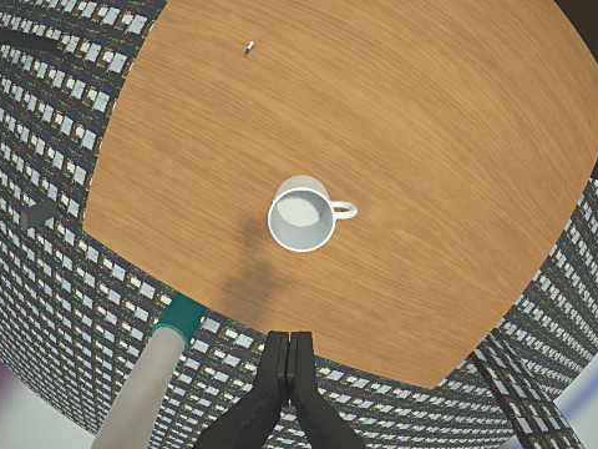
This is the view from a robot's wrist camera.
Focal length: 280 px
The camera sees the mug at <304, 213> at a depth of 449mm.
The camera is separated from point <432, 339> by 551mm.
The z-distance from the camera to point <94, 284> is 1385mm.
